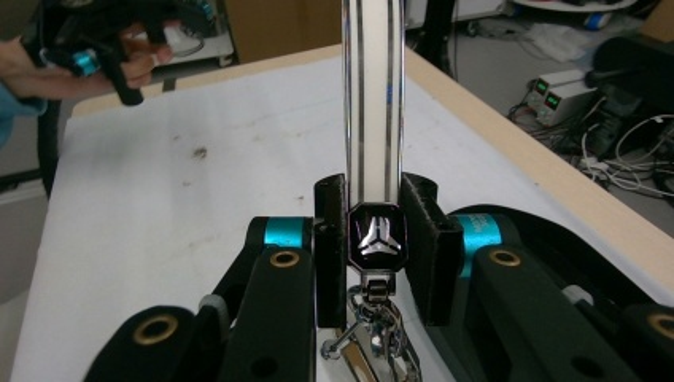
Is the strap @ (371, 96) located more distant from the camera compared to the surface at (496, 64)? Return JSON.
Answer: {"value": false}
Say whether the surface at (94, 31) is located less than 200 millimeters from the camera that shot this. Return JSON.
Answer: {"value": false}
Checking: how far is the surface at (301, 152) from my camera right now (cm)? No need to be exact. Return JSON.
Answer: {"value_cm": 44}
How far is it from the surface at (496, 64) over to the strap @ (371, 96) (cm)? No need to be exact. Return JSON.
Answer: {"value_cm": 233}
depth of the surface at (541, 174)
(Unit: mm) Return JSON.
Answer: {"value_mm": 424}
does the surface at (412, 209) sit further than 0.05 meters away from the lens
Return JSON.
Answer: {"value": true}
